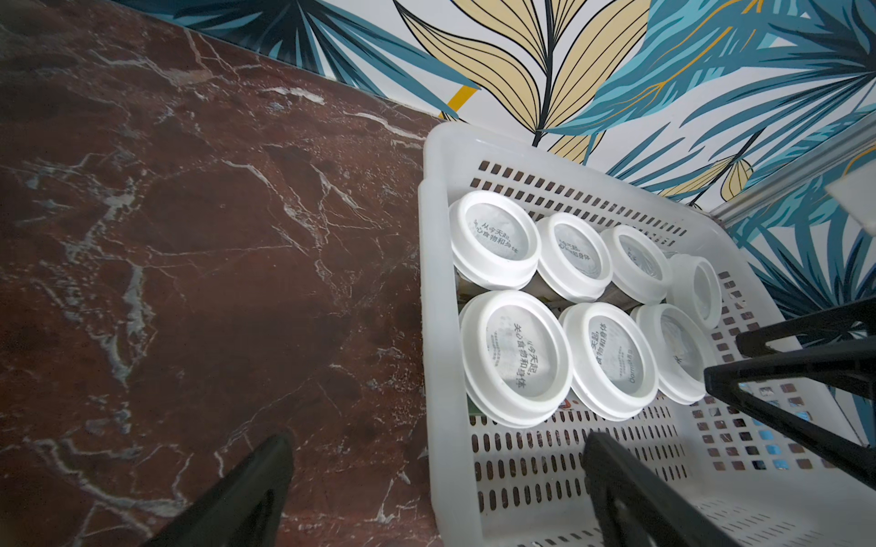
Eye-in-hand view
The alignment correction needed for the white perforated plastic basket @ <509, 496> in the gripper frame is 4.9cm to the right and 13.3cm down.
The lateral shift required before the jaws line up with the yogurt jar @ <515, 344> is 4.6cm to the right.
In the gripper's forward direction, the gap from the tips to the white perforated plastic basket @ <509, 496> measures 5.9cm.
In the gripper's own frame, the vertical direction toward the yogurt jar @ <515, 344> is down.
